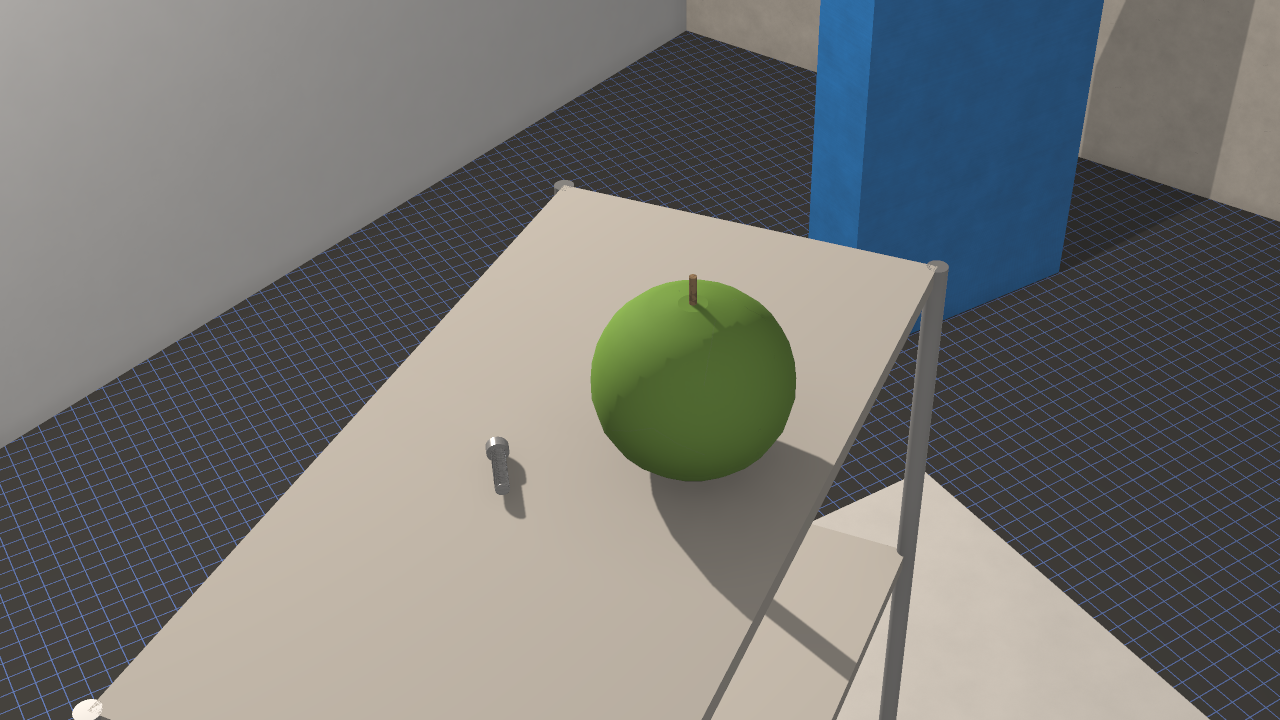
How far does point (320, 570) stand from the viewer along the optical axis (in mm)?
494

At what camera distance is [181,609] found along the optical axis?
1.581 ft

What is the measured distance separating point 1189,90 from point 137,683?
320.1 centimetres

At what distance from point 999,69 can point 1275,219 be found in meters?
0.916

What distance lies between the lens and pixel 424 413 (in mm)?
553

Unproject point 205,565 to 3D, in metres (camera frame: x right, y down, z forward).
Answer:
(-0.708, 0.335, 2.600)

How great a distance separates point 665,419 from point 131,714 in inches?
6.92

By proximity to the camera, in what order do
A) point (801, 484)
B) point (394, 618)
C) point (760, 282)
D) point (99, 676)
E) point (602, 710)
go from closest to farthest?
point (602, 710) < point (394, 618) < point (801, 484) < point (760, 282) < point (99, 676)

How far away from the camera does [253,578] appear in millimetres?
492

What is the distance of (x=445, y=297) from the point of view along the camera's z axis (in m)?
3.186

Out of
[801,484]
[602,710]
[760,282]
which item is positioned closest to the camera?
[602,710]

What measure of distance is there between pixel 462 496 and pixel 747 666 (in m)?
0.192

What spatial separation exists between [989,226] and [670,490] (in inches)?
101.85

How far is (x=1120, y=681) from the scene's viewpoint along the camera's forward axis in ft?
4.099

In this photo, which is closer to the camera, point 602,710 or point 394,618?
point 602,710

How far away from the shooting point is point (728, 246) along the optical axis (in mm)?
632

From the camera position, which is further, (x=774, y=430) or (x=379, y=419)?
(x=379, y=419)

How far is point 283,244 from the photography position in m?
3.225

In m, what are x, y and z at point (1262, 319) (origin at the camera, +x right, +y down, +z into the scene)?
(1.197, -0.078, 3.067)

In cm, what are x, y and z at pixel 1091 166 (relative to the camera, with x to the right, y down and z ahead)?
(99.9, -42.8, 352.9)

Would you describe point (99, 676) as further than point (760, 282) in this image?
Yes

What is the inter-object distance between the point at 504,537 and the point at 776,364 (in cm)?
10.1

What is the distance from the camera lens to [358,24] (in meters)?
3.167
